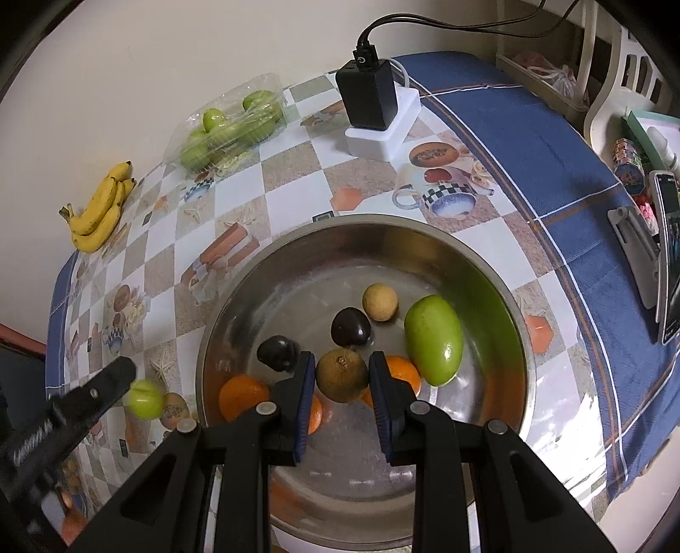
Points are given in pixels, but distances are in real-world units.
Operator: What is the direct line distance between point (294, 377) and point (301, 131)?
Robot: approximately 30.0 centimetres
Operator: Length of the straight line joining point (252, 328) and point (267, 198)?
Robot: approximately 13.7 centimetres
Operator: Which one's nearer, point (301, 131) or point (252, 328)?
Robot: point (252, 328)
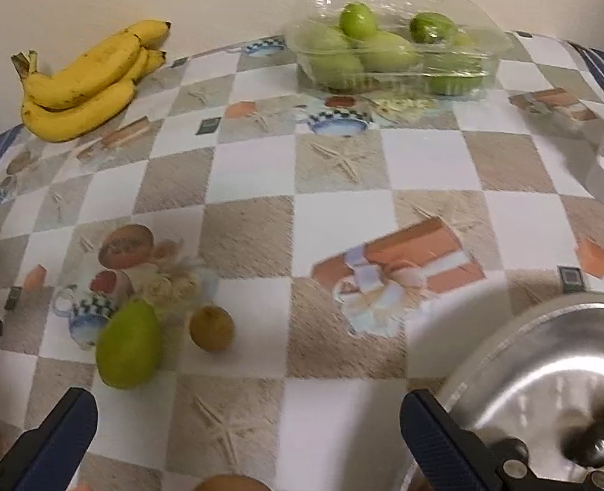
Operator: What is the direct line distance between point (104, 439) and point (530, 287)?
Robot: approximately 27.9 centimetres
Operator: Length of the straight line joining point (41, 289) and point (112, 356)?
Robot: approximately 14.2 centimetres
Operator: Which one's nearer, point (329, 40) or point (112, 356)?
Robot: point (112, 356)
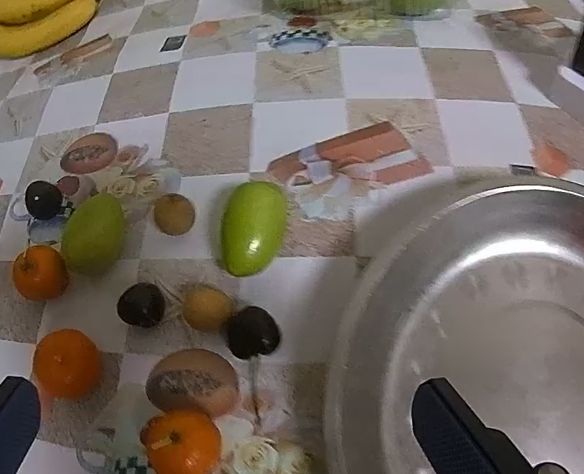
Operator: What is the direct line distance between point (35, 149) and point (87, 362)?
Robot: approximately 21.4 centimetres
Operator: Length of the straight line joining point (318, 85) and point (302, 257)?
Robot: approximately 13.8 centimetres
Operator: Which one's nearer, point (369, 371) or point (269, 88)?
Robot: point (369, 371)
